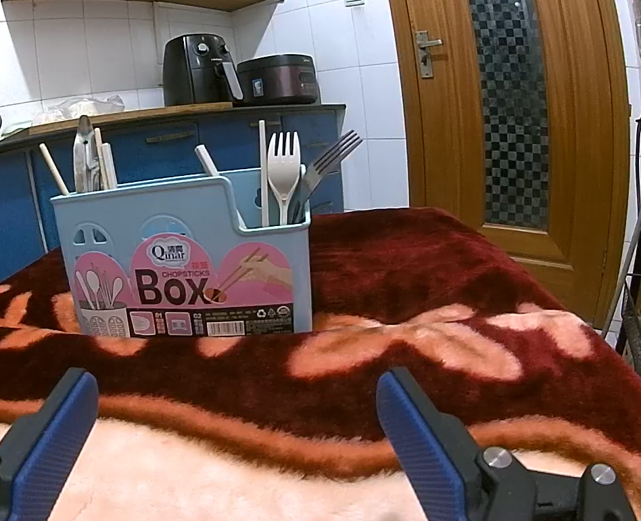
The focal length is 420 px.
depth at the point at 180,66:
48.0 inches
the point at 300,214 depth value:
11.6 inches
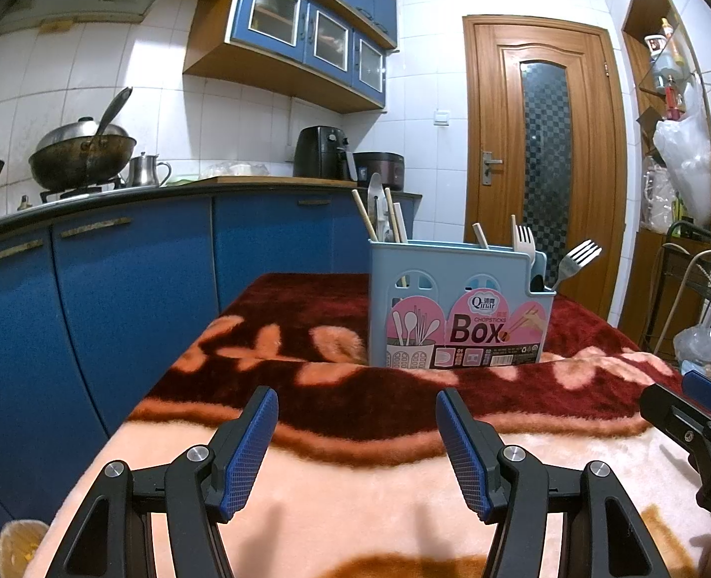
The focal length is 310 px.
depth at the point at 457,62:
51.5 inches
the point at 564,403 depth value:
7.9 inches
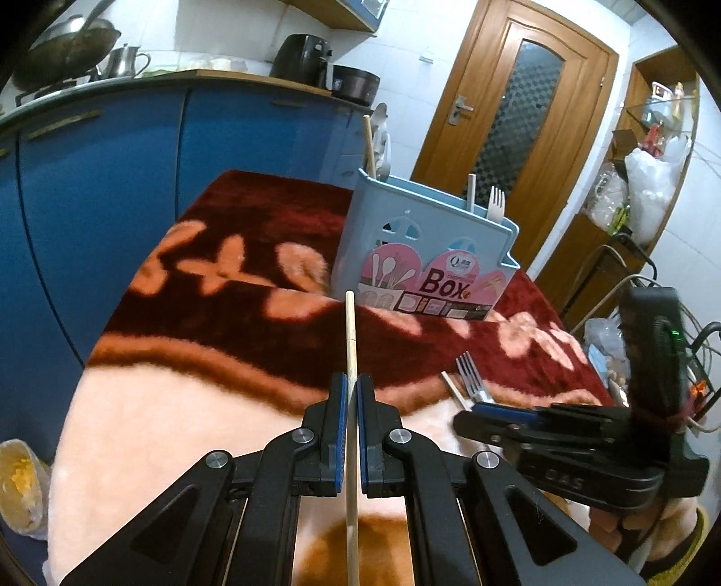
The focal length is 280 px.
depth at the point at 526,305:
14.9 inches
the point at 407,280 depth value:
9.6 inches
